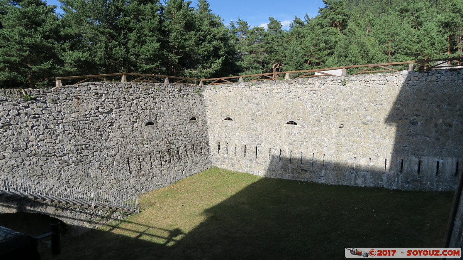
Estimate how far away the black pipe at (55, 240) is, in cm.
272.3
